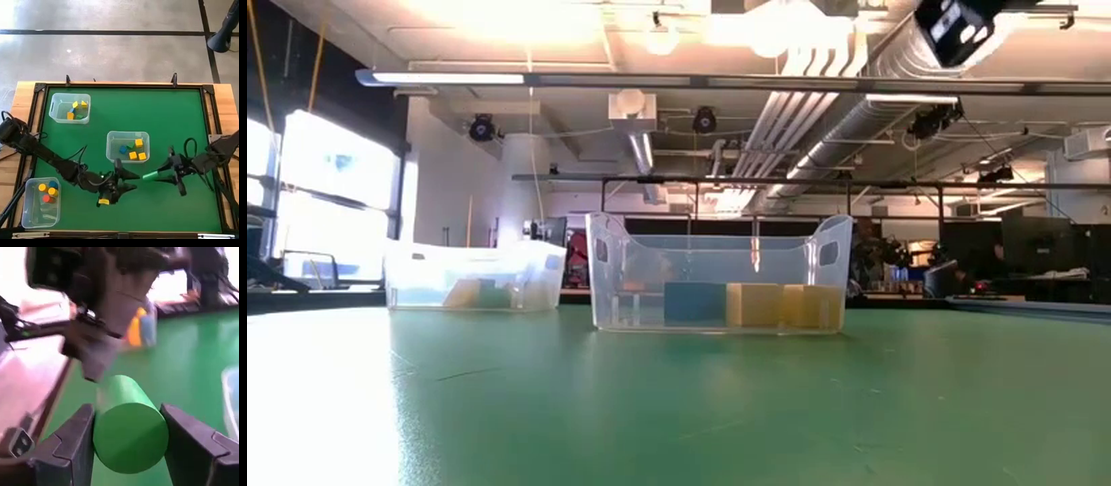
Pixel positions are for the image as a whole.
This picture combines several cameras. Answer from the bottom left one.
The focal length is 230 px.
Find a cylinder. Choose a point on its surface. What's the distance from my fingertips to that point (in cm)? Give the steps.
Where the fingertips would meet: at (130, 413), depth ≈ 10.9 cm
Cylinder: at (129, 431), depth ≈ 9.0 cm
Ahead = object depth − fingertip depth = 9.0 − 10.9 = -1.9 cm
Right of the fingertips ≈ -0.2 cm
Down from the fingertips ≈ 0.4 cm
Straight-line distance = √(ahead² + right² + down²) = √((-1.9)² + (-0.2)² + 0.4²) = 2.0 cm
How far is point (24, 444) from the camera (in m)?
0.353
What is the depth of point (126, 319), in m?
0.184
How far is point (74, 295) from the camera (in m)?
0.214
